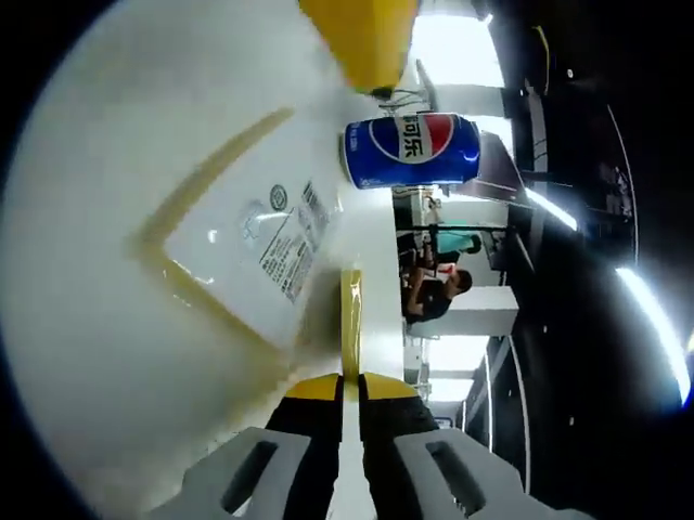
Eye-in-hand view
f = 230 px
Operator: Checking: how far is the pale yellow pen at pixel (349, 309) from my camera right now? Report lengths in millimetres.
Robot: It's about 132 millimetres away.
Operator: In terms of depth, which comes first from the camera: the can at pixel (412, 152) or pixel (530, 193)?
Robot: The can at pixel (412, 152), it seems.
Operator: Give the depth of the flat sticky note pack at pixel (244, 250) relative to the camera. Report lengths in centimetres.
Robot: Close to 7.6 centimetres.
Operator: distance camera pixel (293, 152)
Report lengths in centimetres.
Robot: It's about 10.4 centimetres away.
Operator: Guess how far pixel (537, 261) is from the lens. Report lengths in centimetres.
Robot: I'd estimate 273.2 centimetres.
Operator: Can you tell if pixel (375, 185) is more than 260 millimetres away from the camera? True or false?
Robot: False
